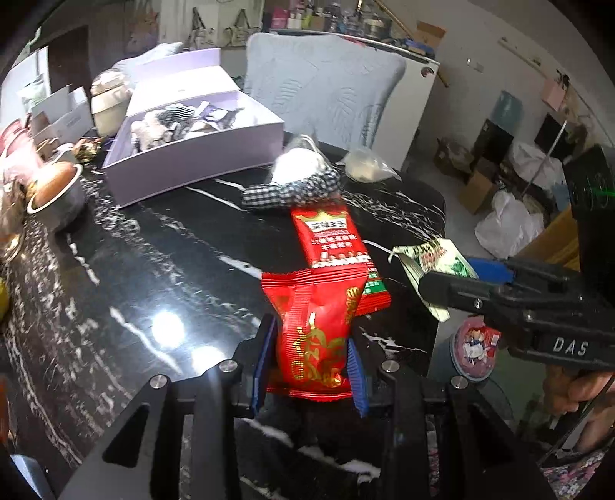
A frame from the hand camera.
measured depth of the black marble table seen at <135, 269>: 17.0 centimetres.
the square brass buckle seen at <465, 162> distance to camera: Square brass buckle not visible.
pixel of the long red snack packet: <334, 246>
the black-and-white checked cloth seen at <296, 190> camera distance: 21.4 centimetres.
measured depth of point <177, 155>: 21.2 centimetres.
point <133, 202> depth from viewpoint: 21.8 centimetres.
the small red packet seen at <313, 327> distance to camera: 9.4 centimetres.
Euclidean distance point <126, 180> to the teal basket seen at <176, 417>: No teal basket visible.
